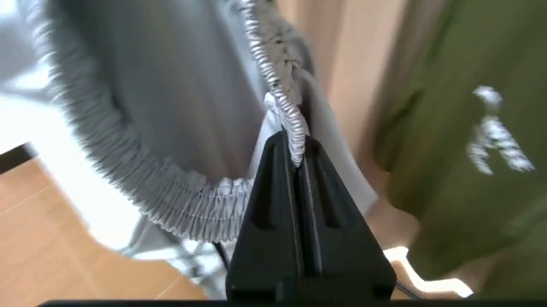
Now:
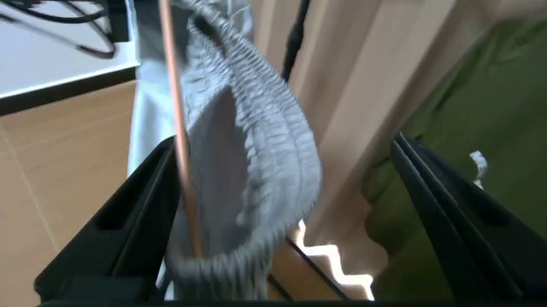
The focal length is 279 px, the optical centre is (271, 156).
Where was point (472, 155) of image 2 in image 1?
[475, 91]
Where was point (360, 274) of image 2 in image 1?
[393, 247]
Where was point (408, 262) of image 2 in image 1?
[436, 221]
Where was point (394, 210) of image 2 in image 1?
[411, 171]
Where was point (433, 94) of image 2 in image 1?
[424, 41]
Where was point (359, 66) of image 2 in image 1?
[343, 35]
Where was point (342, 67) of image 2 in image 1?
[327, 40]
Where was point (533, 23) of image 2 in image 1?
out of view
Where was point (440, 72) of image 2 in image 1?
[427, 17]
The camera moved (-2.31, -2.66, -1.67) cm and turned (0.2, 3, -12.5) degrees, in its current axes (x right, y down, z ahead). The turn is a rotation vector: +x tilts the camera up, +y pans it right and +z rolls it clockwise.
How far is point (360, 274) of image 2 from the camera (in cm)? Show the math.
In image 1: (393, 247)
Lens distortion: small
Without the rotation = (393, 247) rotated by (-0.2, -3, 12.5) degrees = (354, 269)
Shift in x = 354 - 360 = -6 px, too small to triangulate
Estimated depth ≈ 107.5 cm
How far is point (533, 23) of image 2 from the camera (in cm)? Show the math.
In image 1: out of view, so can't triangulate
Estimated depth ≈ 37.6 cm
